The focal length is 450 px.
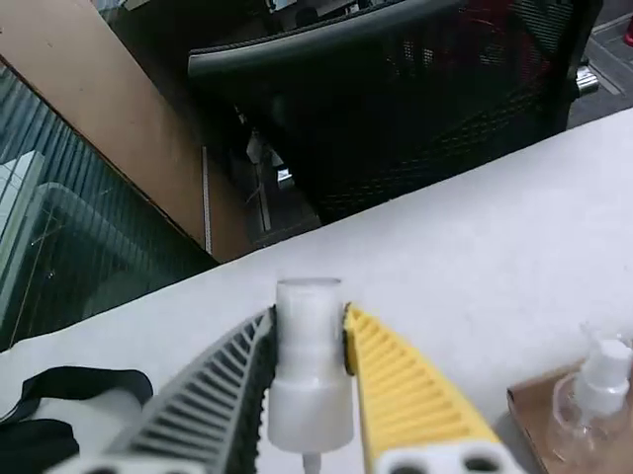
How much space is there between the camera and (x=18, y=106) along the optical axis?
2.689ft

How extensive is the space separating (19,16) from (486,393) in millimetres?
976

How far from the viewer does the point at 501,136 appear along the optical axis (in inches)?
25.31

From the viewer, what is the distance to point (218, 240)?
1340mm

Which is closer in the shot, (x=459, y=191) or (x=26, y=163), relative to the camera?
(x=459, y=191)

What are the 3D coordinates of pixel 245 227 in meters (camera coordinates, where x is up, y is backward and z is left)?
(0.040, -1.554, 0.249)

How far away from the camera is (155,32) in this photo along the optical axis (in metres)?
1.531

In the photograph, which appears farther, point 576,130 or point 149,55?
point 149,55

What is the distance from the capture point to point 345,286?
18.63 inches

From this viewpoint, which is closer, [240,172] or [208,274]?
[208,274]

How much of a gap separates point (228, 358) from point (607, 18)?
2.001 meters

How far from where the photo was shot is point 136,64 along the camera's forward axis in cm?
123.3

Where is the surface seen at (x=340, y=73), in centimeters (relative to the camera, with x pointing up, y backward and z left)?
(17.8, -48.1, -2.5)

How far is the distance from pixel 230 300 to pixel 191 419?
1.407 feet

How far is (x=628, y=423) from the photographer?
0.325 meters

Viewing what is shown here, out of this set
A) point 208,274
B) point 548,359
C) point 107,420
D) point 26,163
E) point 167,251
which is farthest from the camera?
point 167,251

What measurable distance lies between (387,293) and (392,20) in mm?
271

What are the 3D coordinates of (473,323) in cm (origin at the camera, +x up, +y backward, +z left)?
(-7.7, -40.9, -14.2)

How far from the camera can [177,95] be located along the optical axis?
57.78 inches

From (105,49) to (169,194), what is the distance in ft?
1.224

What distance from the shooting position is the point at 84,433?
45.9cm

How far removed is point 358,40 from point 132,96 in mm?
883

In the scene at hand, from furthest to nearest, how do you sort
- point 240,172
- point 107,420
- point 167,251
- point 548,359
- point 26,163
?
point 240,172 > point 167,251 > point 26,163 > point 107,420 > point 548,359
